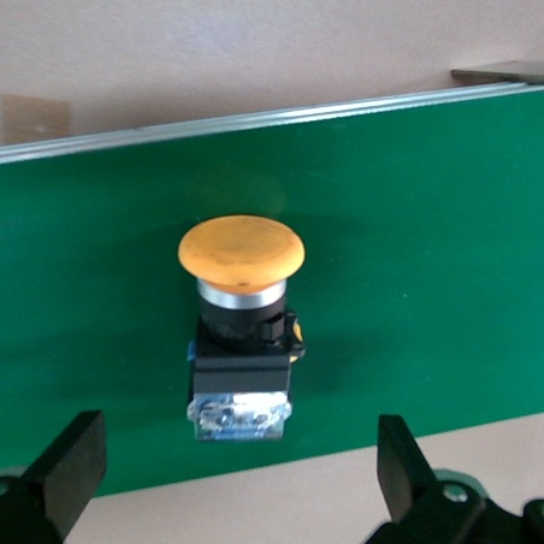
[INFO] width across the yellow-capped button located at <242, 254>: 4 cm
